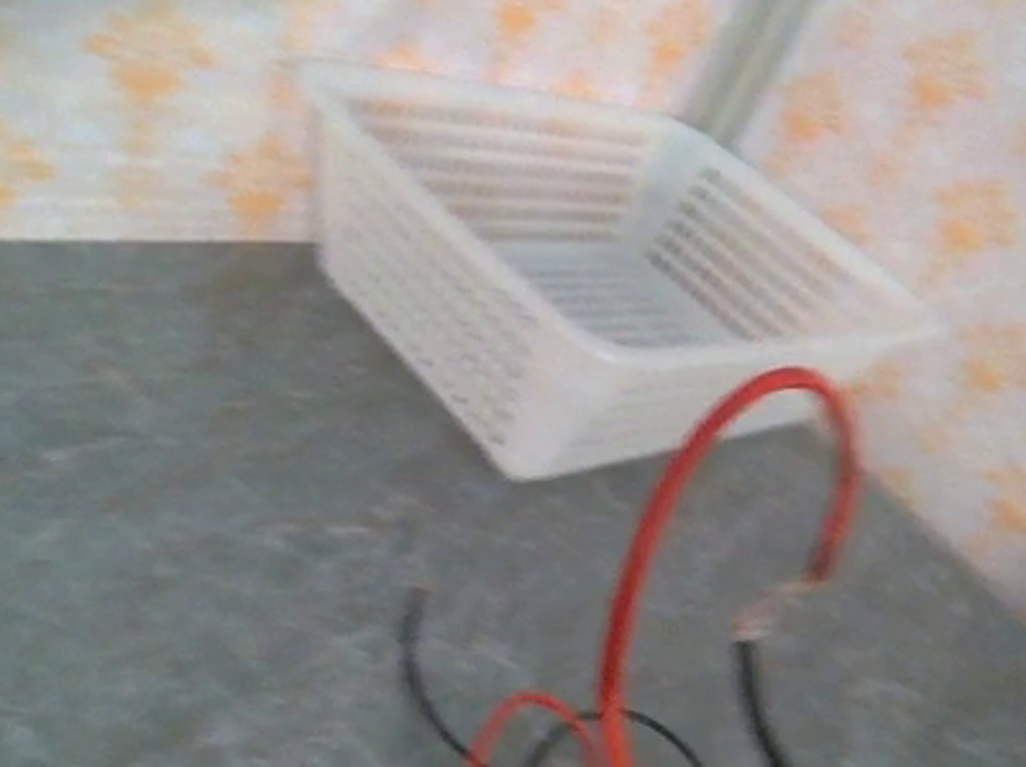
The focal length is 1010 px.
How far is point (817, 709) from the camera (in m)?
0.46
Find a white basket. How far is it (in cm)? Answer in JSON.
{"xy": [571, 262], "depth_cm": 71.0}
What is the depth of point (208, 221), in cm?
54.4
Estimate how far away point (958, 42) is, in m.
0.63
